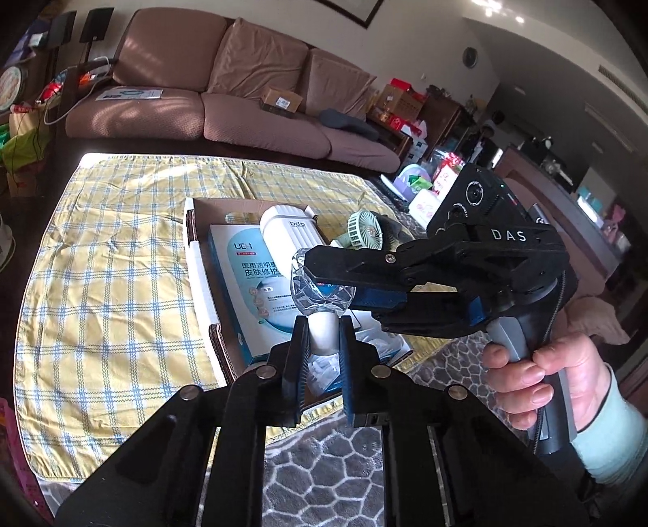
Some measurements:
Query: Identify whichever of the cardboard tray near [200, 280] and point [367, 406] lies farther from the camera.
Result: the cardboard tray near [200, 280]
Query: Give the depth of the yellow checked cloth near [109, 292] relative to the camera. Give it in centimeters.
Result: around 19.3 cm
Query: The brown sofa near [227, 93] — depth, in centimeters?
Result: around 107.0 cm
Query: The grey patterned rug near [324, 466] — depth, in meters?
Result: around 0.171 m
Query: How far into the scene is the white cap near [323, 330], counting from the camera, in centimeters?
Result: around 11.1 cm
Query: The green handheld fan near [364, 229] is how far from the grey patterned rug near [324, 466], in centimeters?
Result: around 36.5 cm
